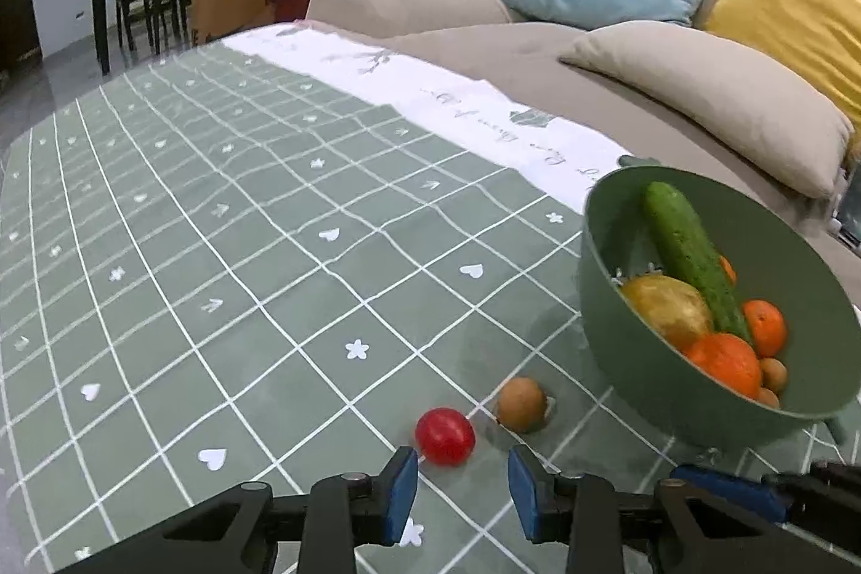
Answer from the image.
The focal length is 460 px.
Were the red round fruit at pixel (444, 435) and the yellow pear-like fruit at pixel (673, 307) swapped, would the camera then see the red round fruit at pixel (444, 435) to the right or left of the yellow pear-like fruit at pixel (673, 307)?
Right
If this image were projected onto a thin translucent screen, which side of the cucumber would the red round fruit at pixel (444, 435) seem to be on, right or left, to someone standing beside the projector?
Left
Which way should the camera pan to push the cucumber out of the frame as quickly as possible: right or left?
Left
